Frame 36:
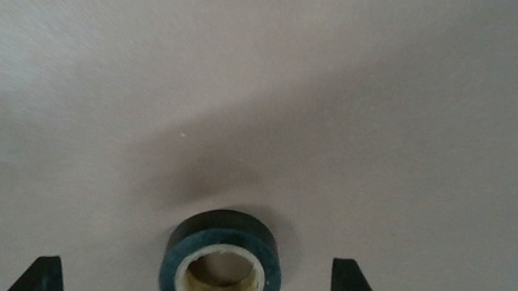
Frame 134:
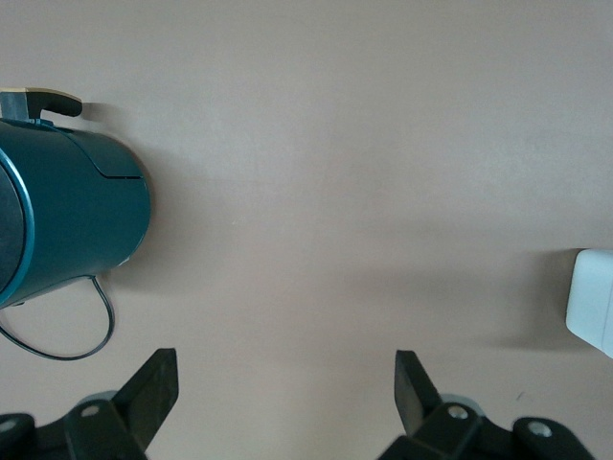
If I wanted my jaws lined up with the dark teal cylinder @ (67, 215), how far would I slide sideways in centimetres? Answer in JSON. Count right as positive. {"right_cm": -26.1}
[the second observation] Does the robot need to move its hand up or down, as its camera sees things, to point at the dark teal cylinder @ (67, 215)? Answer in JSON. {"estimate": "up"}
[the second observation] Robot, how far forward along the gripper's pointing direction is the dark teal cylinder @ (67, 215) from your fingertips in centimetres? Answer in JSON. {"estimate_cm": 25.4}
